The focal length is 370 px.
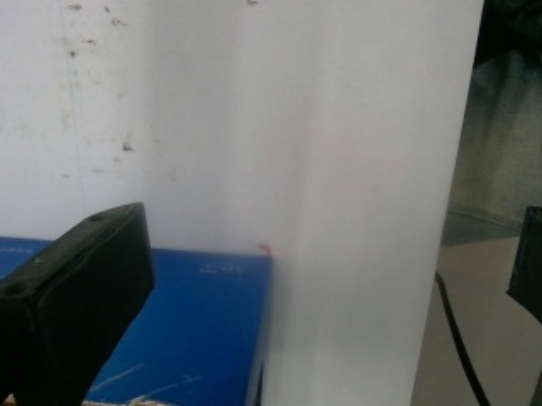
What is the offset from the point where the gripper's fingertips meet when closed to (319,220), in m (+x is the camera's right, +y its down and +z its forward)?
(0.023, 0.007, 0.187)

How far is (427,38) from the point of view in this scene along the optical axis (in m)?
0.255

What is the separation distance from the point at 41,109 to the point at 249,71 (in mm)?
163

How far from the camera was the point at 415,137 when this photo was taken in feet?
0.901

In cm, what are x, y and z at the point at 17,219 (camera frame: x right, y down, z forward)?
(-21.2, 1.4, 32.2)

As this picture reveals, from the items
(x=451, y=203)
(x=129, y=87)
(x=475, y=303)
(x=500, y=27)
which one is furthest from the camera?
(x=475, y=303)

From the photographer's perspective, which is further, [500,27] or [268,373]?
[500,27]

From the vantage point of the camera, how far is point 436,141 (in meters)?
0.274

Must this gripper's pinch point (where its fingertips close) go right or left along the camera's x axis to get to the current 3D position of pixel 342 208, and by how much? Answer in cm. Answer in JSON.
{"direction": "right", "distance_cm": 4.1}

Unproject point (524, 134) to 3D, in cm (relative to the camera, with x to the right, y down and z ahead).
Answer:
(26.7, -7.2, 36.9)

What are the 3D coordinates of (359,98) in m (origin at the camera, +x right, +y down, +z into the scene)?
(0.067, -0.078, 0.270)

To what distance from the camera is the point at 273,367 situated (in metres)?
0.346

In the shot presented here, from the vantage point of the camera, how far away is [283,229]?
0.999ft

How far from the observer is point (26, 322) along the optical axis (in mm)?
58

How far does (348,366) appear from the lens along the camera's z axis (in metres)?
0.339

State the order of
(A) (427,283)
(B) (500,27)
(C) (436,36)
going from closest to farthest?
(C) (436,36)
(A) (427,283)
(B) (500,27)

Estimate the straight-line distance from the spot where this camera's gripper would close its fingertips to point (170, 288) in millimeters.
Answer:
175

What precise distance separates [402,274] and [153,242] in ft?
0.699

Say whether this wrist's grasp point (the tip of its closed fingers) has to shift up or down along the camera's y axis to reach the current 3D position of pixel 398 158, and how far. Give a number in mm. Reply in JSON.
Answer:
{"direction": "up", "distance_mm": 43}

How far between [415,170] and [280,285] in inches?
5.83

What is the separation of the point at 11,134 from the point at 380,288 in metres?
0.324

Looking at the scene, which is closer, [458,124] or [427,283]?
[458,124]

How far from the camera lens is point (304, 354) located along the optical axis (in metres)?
0.339

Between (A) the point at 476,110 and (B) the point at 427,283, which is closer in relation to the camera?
(B) the point at 427,283

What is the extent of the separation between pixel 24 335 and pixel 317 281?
0.273 meters

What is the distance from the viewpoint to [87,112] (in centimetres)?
29.0

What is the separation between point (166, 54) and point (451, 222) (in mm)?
336
